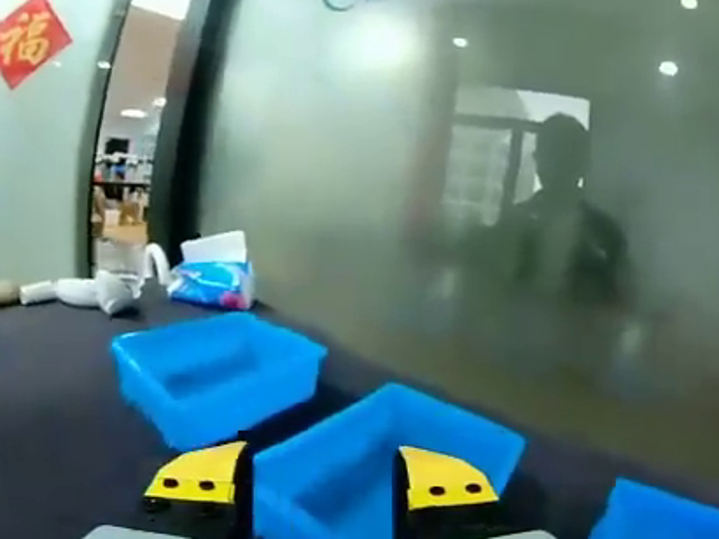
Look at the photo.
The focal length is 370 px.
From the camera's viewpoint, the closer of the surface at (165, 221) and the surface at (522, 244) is the surface at (522, 244).
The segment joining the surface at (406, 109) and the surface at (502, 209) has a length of 17.0 centimeters.
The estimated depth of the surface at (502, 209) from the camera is 37.4 centimeters.
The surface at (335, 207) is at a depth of 50.2 centimeters.
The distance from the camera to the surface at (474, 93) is 37.5 centimeters.
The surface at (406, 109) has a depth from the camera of 42.6 centimeters.
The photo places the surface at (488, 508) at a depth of 6.9 centimeters.
